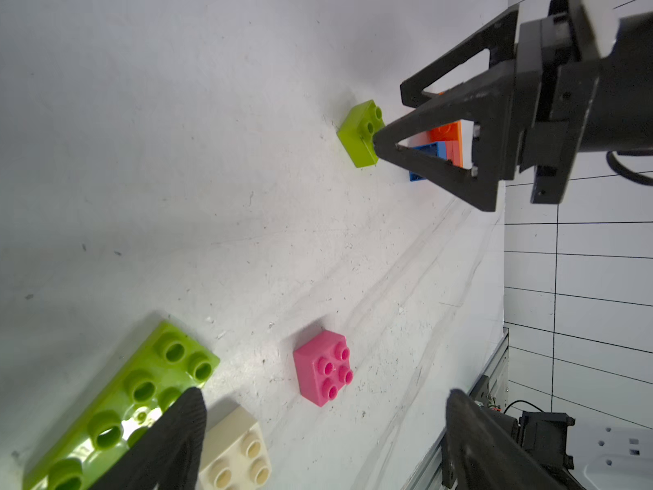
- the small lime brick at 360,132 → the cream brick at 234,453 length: 19.3 cm
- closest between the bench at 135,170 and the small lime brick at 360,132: The bench
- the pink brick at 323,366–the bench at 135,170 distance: 13.8 cm
